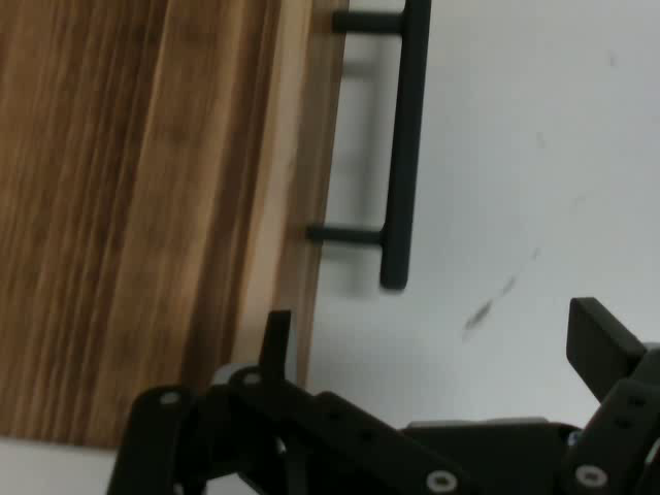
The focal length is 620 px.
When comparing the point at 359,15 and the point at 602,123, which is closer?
the point at 359,15

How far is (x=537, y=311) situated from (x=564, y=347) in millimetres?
24

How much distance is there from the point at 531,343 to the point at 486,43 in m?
0.195

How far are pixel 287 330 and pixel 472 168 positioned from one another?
252 millimetres

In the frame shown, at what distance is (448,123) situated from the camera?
39.6 cm

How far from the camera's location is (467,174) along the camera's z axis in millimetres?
385

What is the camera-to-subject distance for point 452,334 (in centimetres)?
35.9

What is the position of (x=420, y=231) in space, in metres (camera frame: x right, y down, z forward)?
(0.054, -0.009, 0.378)

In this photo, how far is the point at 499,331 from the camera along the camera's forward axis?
0.356 m

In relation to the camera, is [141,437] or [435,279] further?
[435,279]

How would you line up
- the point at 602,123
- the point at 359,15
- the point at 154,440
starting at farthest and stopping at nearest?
1. the point at 602,123
2. the point at 359,15
3. the point at 154,440

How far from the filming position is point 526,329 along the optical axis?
1.164ft

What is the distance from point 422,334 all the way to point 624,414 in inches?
9.89

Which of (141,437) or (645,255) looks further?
(645,255)

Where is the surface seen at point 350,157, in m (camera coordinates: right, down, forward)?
(0.012, -0.057, 0.394)

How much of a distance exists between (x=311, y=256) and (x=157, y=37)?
0.431ft

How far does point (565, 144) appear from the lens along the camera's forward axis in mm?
383

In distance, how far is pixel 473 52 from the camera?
1.336ft

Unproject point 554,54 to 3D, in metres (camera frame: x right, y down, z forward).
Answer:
(0.142, -0.123, 0.401)

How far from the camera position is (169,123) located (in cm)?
25.3

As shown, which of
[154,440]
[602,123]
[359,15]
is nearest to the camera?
[154,440]

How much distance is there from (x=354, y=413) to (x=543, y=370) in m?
0.260

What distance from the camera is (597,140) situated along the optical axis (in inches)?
15.03
